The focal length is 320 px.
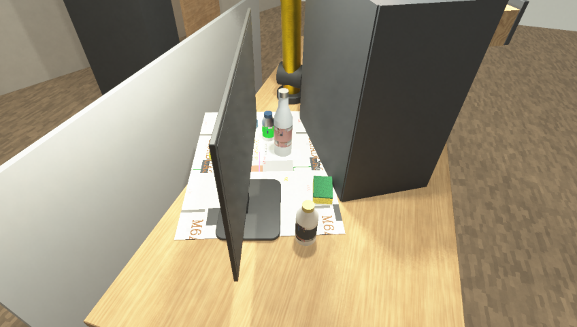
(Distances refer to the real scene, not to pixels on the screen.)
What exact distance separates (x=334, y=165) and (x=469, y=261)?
1.162 metres

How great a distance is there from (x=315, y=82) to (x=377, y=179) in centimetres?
35.2

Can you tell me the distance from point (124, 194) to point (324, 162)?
689 millimetres

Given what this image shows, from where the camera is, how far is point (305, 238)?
79.9 cm

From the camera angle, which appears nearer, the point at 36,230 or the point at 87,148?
the point at 36,230

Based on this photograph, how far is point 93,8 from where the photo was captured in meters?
1.737

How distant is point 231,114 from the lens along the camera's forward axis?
0.528m

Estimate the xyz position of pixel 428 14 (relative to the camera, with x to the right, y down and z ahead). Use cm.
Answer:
(26.6, -28.3, 61.3)

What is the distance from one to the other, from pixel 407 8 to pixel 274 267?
0.622 m

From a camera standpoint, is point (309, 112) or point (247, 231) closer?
point (247, 231)

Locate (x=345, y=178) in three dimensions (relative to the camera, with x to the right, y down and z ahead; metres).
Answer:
(0.155, 0.042, 0.877)

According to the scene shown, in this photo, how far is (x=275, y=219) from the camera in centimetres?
87.0

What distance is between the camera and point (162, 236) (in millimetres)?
839

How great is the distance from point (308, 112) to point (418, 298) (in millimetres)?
661

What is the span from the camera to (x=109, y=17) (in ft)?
5.717

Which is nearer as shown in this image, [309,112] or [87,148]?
[87,148]

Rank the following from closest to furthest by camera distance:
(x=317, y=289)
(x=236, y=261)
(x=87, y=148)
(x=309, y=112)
(x=236, y=261), (x=317, y=289), (x=87, y=148), (x=309, y=112)

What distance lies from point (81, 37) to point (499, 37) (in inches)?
82.81

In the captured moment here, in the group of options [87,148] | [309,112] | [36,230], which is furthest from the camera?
[309,112]

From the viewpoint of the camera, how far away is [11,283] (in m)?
0.778

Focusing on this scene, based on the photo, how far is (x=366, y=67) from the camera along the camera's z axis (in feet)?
2.172

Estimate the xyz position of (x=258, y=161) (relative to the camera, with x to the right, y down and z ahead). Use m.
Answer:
(-0.097, -0.006, 1.058)

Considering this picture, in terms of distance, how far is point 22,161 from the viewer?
741 millimetres
